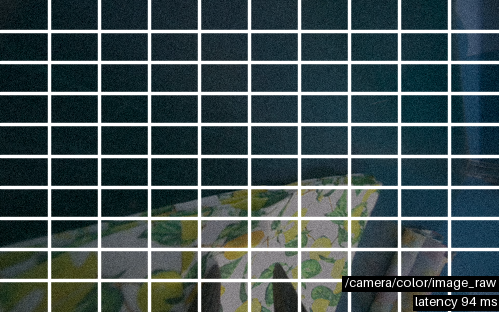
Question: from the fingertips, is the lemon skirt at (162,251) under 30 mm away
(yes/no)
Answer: No

